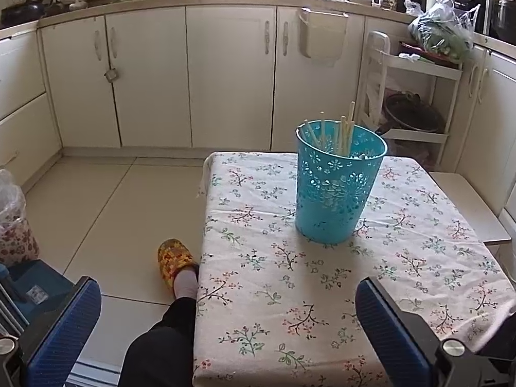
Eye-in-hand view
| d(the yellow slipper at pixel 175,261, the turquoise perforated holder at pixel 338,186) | 582 mm |
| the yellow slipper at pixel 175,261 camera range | 865 mm |
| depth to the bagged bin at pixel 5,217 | 816 mm |
